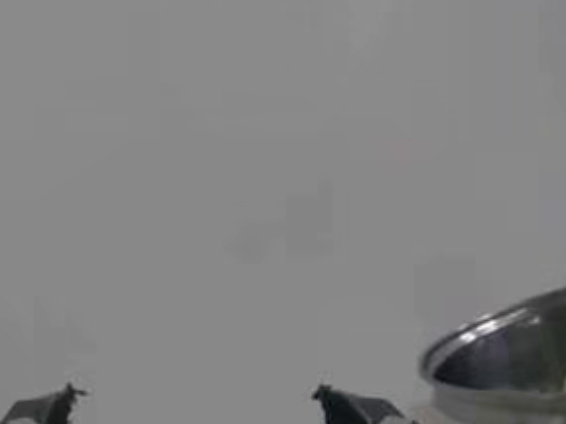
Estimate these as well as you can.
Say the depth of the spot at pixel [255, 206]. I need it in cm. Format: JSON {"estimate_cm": 65.2}
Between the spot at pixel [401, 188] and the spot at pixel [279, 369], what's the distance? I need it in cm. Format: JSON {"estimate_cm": 21.7}
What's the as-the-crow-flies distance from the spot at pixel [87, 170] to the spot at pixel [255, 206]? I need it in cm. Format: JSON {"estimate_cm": 17.1}
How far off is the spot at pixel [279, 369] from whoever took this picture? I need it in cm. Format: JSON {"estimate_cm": 65.0}
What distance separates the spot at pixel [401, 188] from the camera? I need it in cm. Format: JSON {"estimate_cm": 67.6}
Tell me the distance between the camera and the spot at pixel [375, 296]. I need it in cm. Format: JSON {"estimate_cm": 66.5}
